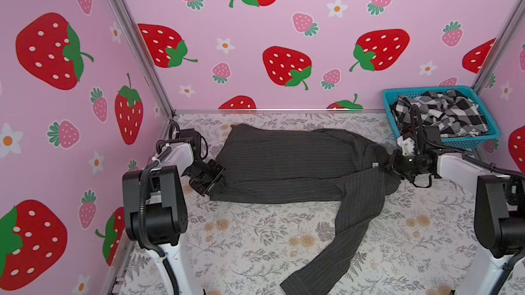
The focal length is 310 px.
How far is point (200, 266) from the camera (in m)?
0.863
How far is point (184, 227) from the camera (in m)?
0.579
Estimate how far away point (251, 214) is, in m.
0.959
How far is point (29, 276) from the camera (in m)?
0.636
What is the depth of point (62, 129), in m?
0.718
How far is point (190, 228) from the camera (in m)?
0.926
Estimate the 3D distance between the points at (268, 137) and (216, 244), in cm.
41.1
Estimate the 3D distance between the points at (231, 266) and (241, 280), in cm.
4.9
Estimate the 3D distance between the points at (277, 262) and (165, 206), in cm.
42.8
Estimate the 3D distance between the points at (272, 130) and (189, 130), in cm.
36.2
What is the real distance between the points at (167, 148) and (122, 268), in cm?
45.0
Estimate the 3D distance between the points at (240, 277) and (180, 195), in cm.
37.1
